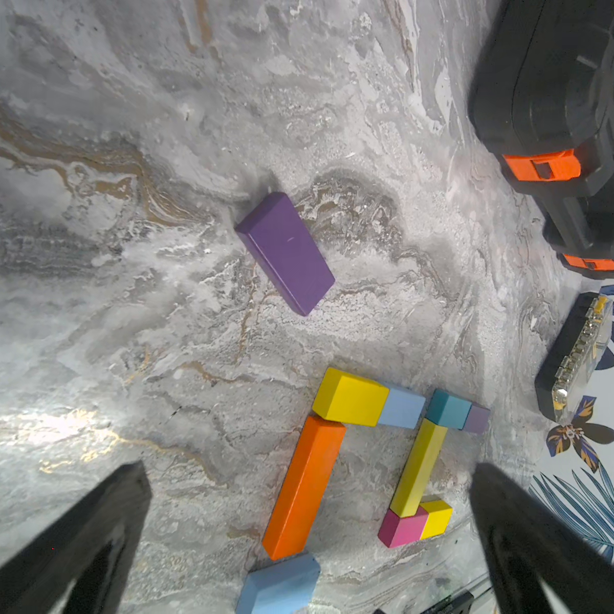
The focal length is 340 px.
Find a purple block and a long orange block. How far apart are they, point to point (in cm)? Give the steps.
Purple block: pixel (273, 233), depth ≈ 17.1 cm
Long orange block: pixel (318, 448), depth ≈ 23.0 cm
Gap across the image ≈ 12.8 cm
Depth gap = 23.0 - 17.1 = 5.9 cm
Straight-line distance = √(gap across the image² + depth gap²) = √(12.8² + 5.9²) = 14.1 cm
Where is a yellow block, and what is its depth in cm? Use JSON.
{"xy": [352, 397], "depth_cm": 23.8}
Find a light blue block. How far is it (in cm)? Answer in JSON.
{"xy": [280, 587], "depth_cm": 24.1}
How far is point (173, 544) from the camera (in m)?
0.19
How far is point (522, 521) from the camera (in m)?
0.07
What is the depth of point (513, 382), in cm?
47.9
